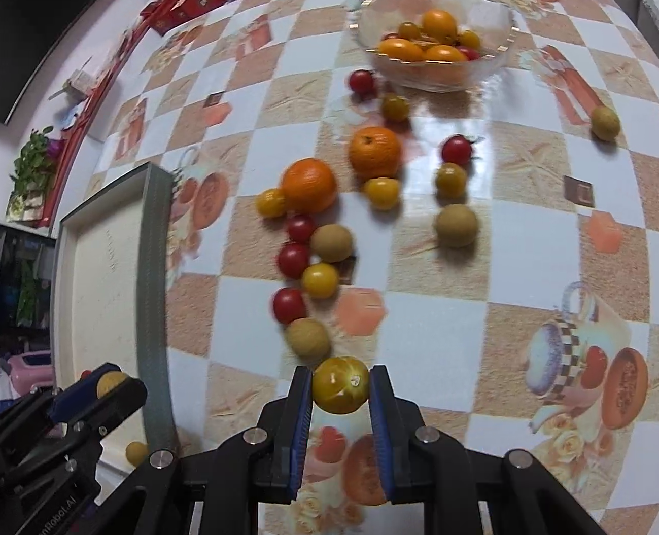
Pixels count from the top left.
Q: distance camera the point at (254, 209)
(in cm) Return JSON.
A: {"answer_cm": 23.5}
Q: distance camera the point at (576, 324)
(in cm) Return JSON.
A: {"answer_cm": 14.2}
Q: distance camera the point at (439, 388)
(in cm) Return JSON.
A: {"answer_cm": 16.4}
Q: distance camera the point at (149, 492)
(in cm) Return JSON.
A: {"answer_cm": 4.6}
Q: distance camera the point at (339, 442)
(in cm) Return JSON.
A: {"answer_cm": 17.6}
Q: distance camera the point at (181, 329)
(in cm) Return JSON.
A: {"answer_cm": 23.7}
